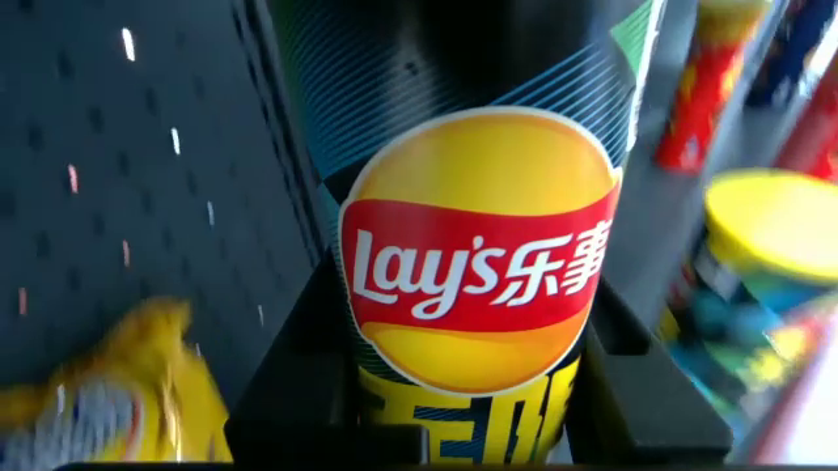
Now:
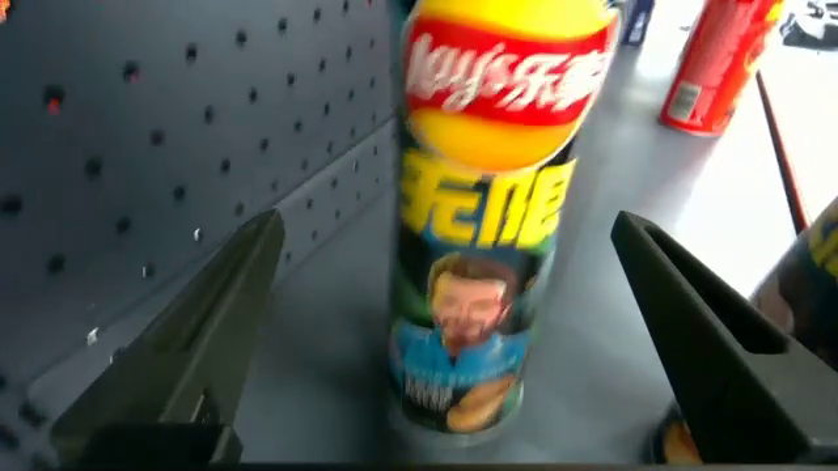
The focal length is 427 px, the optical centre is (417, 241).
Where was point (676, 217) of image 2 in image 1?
hidden
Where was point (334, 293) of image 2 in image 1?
hidden
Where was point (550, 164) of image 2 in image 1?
moved
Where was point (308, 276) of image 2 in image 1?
hidden
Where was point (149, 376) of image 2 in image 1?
on the gripper
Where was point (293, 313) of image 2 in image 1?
hidden
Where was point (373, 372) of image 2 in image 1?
hidden
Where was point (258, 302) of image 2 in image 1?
on the gripper
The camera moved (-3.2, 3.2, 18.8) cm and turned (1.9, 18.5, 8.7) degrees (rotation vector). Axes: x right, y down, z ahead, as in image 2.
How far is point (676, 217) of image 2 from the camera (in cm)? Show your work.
In image 1: hidden, so can't triangulate
Estimated depth ~ 32.9 cm
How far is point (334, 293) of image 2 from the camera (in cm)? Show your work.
In image 1: hidden, so can't triangulate
Estimated depth ~ 25.7 cm
